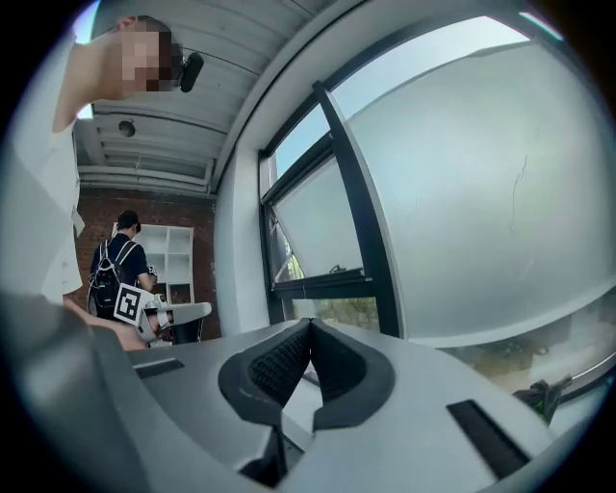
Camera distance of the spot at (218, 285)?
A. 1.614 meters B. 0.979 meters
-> A. 1.614 meters
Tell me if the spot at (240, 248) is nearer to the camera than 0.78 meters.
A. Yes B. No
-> B. No
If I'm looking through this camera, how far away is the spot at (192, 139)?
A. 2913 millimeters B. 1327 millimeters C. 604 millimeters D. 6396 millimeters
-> B. 1327 millimeters
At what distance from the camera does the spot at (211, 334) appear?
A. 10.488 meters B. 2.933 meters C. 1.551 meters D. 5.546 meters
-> C. 1.551 meters
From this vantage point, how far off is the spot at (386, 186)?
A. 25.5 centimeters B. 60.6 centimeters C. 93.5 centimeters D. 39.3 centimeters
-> B. 60.6 centimeters
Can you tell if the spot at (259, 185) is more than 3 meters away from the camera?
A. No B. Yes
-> A. No
